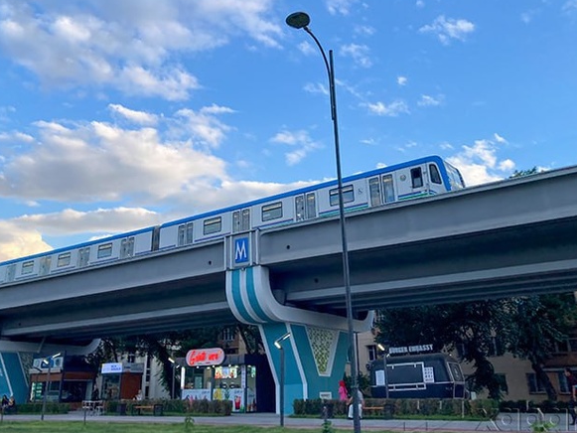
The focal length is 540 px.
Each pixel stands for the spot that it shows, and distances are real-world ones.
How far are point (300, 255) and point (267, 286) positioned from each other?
8.91 ft

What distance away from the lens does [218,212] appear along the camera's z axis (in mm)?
31540

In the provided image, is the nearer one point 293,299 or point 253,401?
point 293,299

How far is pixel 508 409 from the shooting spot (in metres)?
37.9

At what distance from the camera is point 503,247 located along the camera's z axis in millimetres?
23190

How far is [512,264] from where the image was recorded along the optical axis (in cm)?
2301

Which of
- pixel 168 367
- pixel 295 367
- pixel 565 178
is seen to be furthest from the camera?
pixel 168 367

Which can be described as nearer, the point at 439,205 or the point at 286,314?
the point at 439,205

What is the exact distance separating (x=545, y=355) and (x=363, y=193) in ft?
74.1

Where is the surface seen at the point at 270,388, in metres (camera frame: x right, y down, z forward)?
(-1.21, 11.64, 36.34)

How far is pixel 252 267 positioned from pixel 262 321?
3086 millimetres

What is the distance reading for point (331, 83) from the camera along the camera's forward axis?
48.3 feet

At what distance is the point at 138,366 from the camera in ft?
166

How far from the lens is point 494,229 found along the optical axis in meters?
21.0

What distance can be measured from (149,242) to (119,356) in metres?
35.5

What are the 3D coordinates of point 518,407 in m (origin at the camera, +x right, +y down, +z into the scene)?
(15.78, 13.11, 37.10)

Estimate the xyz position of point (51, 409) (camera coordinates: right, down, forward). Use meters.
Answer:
(-17.34, 14.12, 39.08)

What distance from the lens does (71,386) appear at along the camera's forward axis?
51.3m

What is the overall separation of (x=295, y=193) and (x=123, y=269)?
11778mm

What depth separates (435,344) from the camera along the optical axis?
39887mm

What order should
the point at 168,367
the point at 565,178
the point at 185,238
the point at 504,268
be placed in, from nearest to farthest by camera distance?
the point at 565,178, the point at 504,268, the point at 185,238, the point at 168,367

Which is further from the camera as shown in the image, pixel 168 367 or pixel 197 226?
pixel 168 367

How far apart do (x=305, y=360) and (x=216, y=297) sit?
6.82 m
